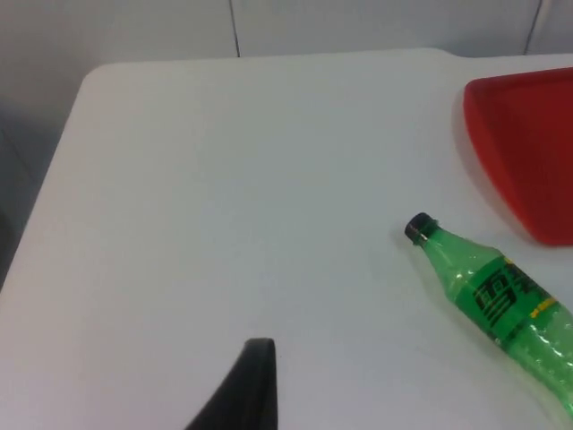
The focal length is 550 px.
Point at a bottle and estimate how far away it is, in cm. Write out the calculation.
Pixel: (506, 304)
Endpoints: (481, 329), (531, 278)
Size in pixels = sqrt((531 - 481)^2 + (329 - 278)^2) = 71 px
Physical size: about 5.9 cm
Distance from the camera = focal length * physical size / size in pixels = 550 * 5.9 / 71 = 45.7 cm
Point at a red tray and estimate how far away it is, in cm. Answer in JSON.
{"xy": [517, 114], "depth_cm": 65.9}
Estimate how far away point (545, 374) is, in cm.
43.6
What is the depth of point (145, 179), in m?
0.63
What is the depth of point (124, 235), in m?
0.59
